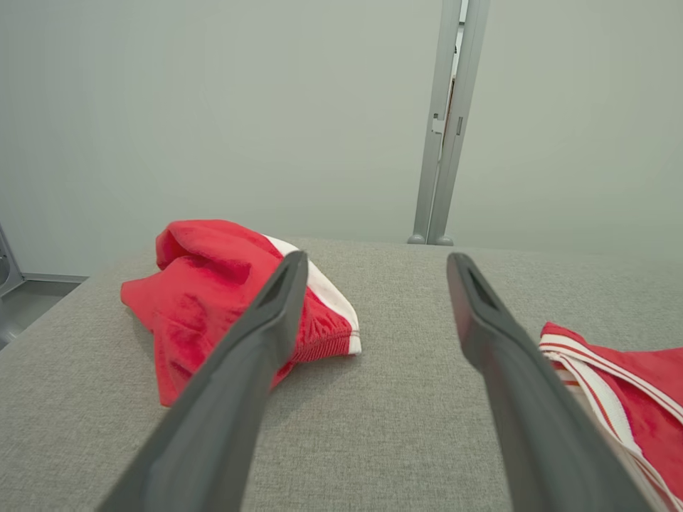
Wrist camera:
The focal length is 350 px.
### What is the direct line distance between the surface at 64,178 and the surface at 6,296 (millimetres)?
399 millimetres.

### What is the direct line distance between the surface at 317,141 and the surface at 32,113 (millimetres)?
584 millimetres.

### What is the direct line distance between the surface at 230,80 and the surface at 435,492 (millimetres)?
707 millimetres.

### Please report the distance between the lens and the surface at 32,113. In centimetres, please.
71.3 centimetres.

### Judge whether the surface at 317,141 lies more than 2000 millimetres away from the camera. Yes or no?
No.

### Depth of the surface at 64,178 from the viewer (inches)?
30.7 inches.

